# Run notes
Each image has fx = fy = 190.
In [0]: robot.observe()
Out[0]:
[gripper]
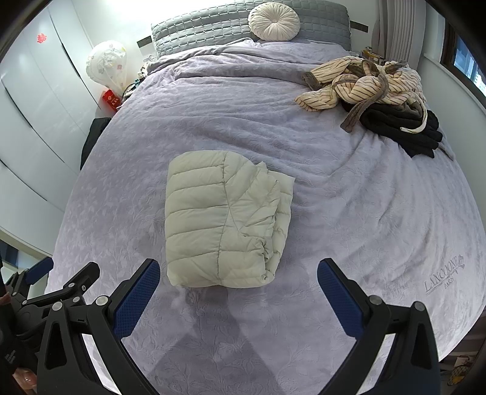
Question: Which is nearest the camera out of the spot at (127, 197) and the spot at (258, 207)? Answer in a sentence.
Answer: Comparing how far the spot at (127, 197) and the spot at (258, 207) are from the camera, the nearer is the spot at (258, 207).

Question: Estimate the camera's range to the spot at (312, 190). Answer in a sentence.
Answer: In camera coordinates, the spot at (312, 190) has a depth of 39.9cm.

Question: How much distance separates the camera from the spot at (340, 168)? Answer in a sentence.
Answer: Measured from the camera, the spot at (340, 168) is 40.3cm away.

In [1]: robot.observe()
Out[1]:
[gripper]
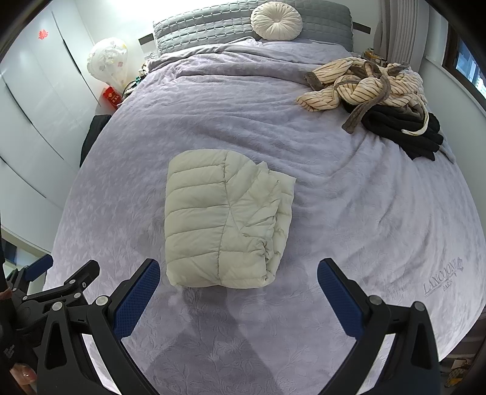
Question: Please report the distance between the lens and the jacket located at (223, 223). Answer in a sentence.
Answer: In camera coordinates, the jacket located at (223, 223) has a depth of 30.1cm.

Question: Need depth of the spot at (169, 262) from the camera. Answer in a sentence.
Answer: The distance between the lens and the spot at (169, 262) is 28.6cm.

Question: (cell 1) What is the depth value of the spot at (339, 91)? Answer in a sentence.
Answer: The depth of the spot at (339, 91) is 45.2cm.

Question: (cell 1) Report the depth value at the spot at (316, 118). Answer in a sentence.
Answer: The spot at (316, 118) lies at roughly 52.6cm from the camera.

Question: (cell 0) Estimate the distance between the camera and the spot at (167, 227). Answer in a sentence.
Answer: The distance between the lens and the spot at (167, 227) is 32.5cm.

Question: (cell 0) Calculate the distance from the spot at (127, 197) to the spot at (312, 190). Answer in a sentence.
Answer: The Euclidean distance from the spot at (127, 197) to the spot at (312, 190) measures 49.9cm.

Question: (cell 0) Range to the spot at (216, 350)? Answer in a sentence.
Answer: The estimated depth of the spot at (216, 350) from the camera is 26.5cm.

